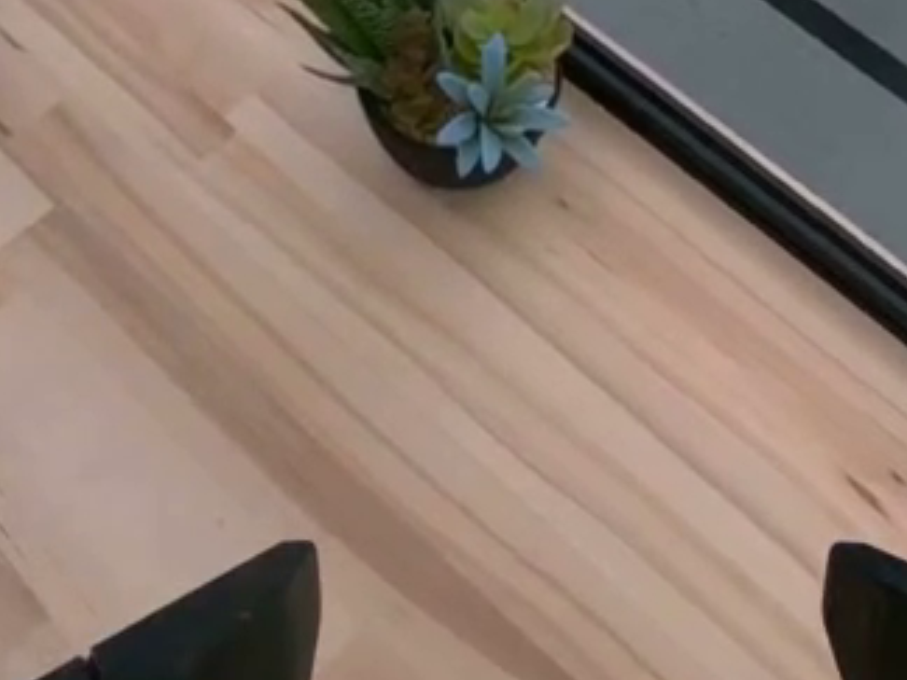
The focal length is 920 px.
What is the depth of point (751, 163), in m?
0.494
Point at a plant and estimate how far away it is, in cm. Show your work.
Pixel: (508, 110)
Edges: (450, 147), (541, 81)
Apparent span = √((541 - 450)² + (147 - 81)²) = 112 px
Real span ≈ 5.0 cm
Depth = focal length · real span / apparent span = 920 · 5.0 / 112 = 41.1 cm
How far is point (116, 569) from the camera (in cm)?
41.2
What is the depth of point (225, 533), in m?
0.421
